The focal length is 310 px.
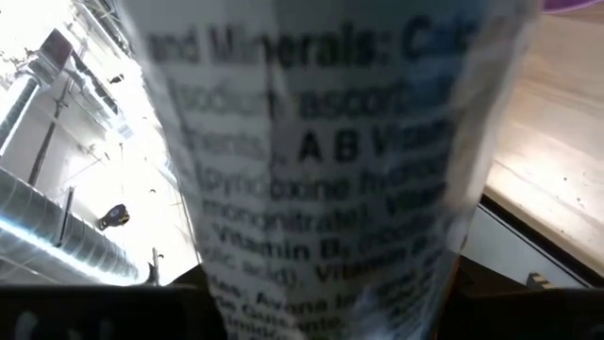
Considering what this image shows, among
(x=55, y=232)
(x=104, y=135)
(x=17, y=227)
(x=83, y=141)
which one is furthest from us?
(x=104, y=135)

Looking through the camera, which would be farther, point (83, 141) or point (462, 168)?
point (83, 141)

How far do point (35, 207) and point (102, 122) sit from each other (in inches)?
88.70

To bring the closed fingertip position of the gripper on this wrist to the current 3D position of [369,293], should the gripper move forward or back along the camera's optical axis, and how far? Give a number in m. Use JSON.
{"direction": "back", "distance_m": 0.058}

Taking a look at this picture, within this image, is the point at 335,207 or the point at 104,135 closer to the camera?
the point at 335,207

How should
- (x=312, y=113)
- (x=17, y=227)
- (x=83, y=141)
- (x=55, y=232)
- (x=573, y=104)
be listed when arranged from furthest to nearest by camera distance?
(x=83, y=141), (x=55, y=232), (x=17, y=227), (x=573, y=104), (x=312, y=113)

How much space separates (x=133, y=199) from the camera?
12.807 ft

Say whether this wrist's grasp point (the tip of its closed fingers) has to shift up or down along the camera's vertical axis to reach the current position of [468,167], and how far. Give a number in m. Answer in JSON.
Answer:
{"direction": "up", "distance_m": 0.020}

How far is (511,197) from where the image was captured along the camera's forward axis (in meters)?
0.48

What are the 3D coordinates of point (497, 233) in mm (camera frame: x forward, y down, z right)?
(550, 110, 352)

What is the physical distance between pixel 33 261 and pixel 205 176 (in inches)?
122.81

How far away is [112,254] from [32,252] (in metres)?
0.79

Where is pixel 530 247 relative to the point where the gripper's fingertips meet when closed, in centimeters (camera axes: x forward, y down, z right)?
(37.6, 10.1, 35.4)

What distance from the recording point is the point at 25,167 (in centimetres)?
275.6

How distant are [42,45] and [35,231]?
243.8 centimetres

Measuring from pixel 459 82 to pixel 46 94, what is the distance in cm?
458.0

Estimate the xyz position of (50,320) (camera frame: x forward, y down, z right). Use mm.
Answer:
(36, 18, -30)

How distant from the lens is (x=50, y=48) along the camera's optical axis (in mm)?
3527

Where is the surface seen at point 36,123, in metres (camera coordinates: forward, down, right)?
(3.132, -0.515, -2.772)

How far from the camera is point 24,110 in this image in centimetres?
300.3

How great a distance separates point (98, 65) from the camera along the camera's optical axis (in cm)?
415.8

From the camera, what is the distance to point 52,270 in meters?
2.45

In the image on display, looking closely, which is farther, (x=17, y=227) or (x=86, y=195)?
(x=86, y=195)

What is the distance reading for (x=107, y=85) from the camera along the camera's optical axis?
13.885ft

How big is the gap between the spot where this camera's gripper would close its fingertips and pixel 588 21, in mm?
317

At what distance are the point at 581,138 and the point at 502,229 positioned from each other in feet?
0.81

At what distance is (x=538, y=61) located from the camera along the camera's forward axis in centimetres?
31.8
